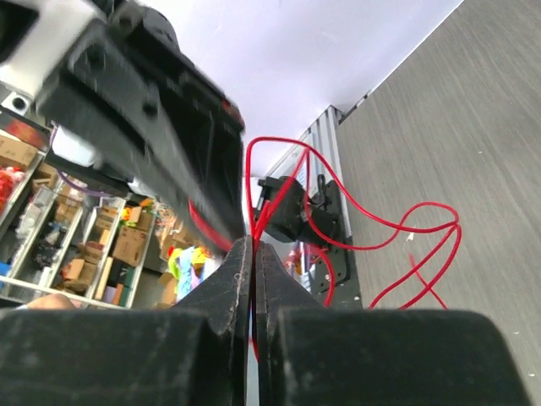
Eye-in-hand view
(1) Depth of point (x=139, y=293) from the viewer?
Solution: roughly 3800 millimeters
(2) I want to know how far point (x=434, y=222) is from point (x=24, y=52).
Solution: roughly 432 millimeters
(3) How long would a straight line from point (x=418, y=150) to point (x=139, y=293) be?
Solution: roughly 3787 millimeters
(4) In this image, which is closer: point (x=422, y=167) or point (x=96, y=289)?
Solution: point (x=422, y=167)
(5) Does the camera see point (x=418, y=150) at a greater distance than point (x=24, y=52)?
Solution: yep
(6) camera to point (x=8, y=332) distance pls
Solution: roughly 32 millimeters
